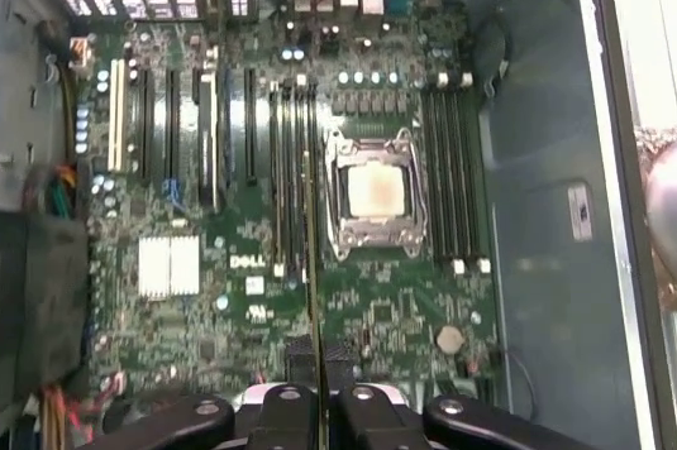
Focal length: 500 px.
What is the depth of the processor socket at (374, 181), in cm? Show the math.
Real span ≈ 8.5 cm
Opposite edges: (372, 139), (378, 247)
Span in pixels = √((378 - 372)² + (247 - 139)²) = 108 px
Depth = focal length × real span / span in pixels = 500 × 8.5 / 108 = 39.4 cm
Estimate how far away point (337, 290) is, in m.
0.382
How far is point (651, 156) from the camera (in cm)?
43.5
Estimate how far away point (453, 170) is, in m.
0.401
